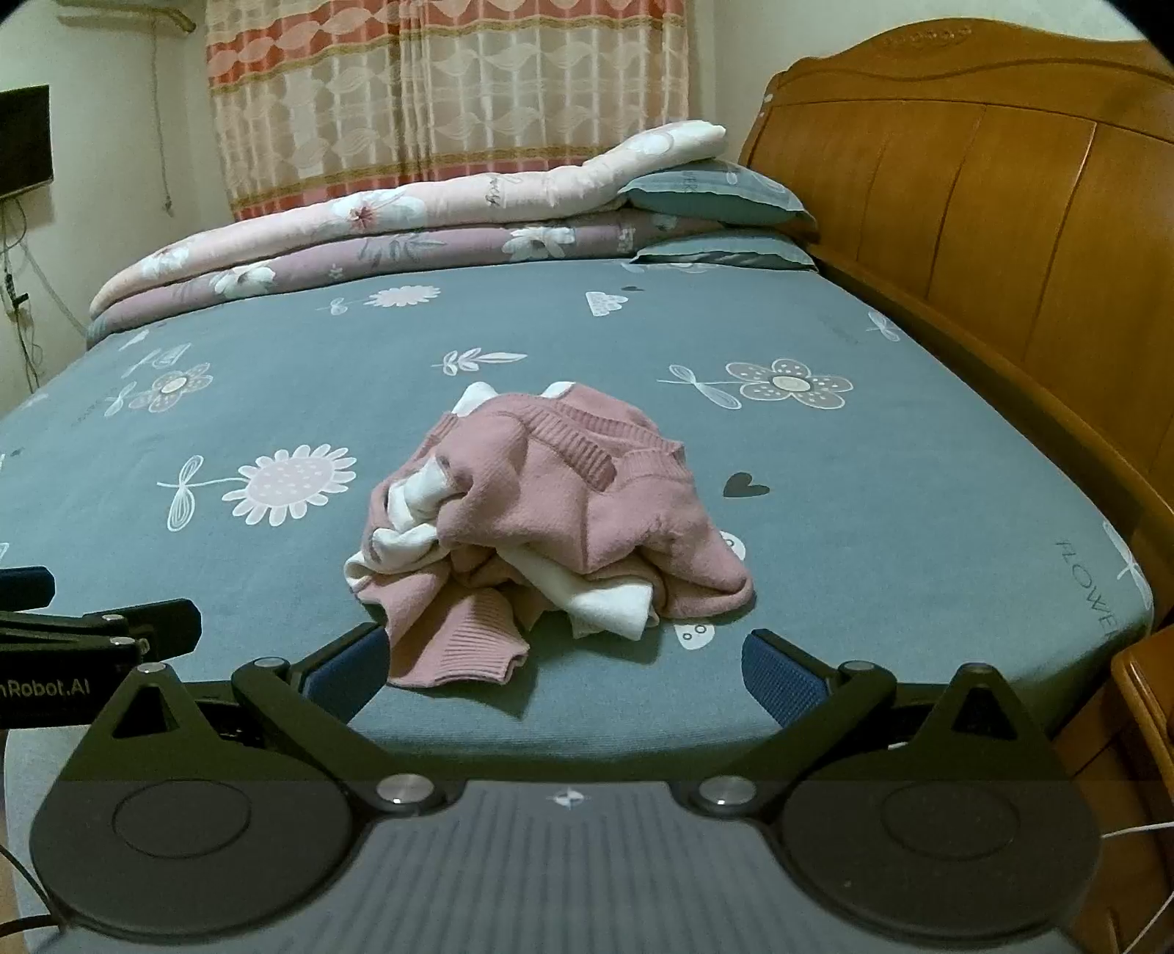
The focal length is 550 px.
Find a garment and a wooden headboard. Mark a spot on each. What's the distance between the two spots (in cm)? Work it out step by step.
Garment: at (527, 505), depth ≈ 32.3 cm
Wooden headboard: at (984, 173), depth ≈ 54.3 cm
Difference across the image ≈ 83.7 cm
Depth difference = 54.3 − 32.3 = 22.0 cm
Total distance = √(difference across the image² + depth difference²) = √(83.7² + 22.0²) = 86.5 cm
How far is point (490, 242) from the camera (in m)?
1.15
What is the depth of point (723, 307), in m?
0.87
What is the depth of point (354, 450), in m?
0.55
